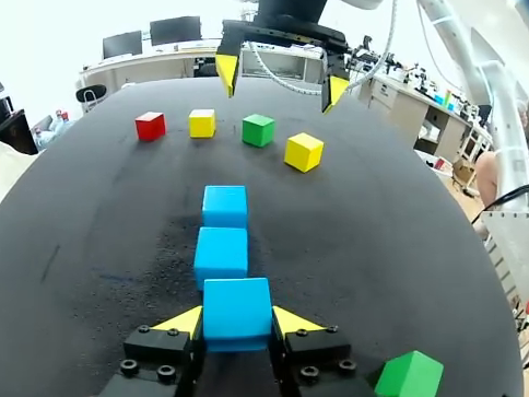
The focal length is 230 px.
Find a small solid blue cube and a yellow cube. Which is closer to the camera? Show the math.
Small solid blue cube: pixel (224, 203), depth: about 15.8 cm
Yellow cube: pixel (305, 149), depth: about 22.4 cm
Depths: 15.8 < 22.4
Closer: small solid blue cube
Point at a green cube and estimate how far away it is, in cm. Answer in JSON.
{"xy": [259, 127], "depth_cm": 25.7}
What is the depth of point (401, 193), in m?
0.230
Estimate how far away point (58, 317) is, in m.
0.118
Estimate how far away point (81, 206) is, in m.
0.197
